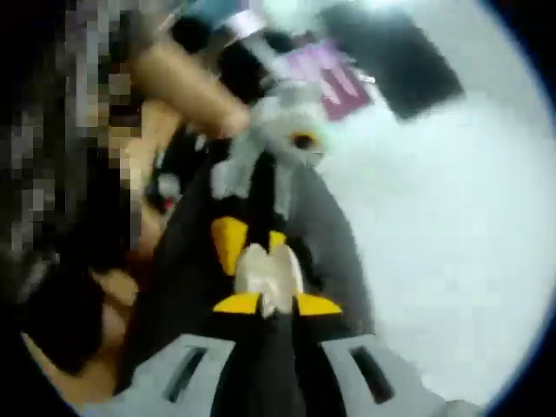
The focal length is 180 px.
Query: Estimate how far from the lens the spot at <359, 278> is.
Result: Around 57.8 cm.
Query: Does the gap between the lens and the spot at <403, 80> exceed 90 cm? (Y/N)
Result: N.
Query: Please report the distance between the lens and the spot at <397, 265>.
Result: Around 61.5 cm.
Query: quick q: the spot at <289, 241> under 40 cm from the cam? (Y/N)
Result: Y.
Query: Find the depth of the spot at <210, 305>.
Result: Around 12.5 cm.
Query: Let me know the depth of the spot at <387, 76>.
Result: Around 44.1 cm.
